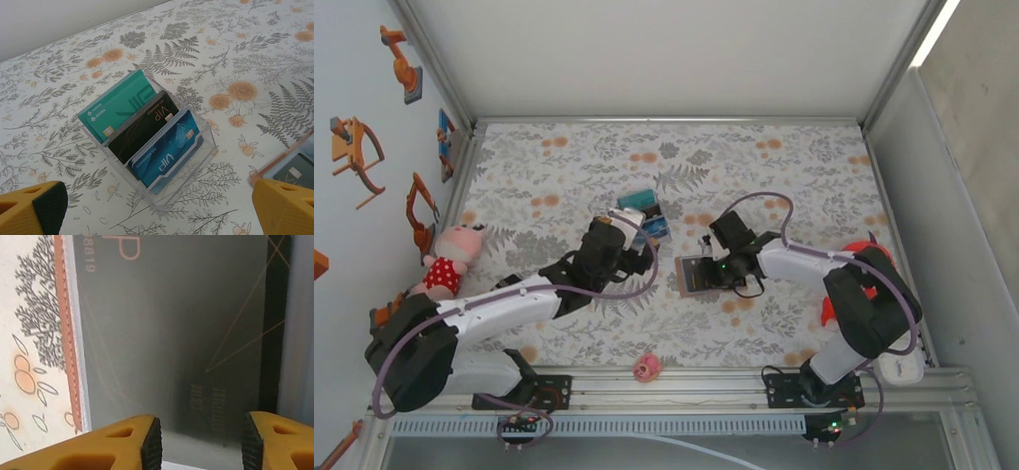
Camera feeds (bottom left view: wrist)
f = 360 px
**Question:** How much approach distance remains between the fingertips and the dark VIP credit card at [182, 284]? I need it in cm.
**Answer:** 1.2cm along the approach axis.

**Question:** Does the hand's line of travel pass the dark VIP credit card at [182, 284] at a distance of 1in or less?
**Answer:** no

